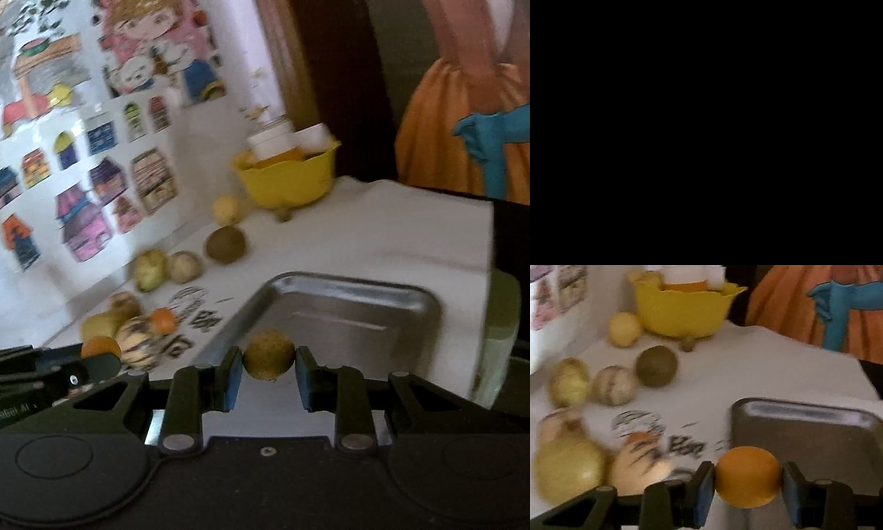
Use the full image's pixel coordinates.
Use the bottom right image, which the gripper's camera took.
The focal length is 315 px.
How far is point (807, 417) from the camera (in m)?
0.391
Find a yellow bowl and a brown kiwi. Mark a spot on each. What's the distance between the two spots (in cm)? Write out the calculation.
Yellow bowl: pixel (683, 309), depth ≈ 48.7 cm
Brown kiwi: pixel (656, 366), depth ≈ 37.3 cm
Gap across the image ≈ 10.3 cm
Depth gap = 48.7 − 37.3 = 11.4 cm
Distance = √(gap across the image² + depth gap²) = √(10.3² + 11.4²) = 15.4 cm
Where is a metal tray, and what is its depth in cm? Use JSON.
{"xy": [812, 434], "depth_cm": 36.6}
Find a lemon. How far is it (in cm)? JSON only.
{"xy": [624, 328], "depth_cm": 45.6}
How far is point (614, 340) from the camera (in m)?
0.461
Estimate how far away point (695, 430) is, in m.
0.333
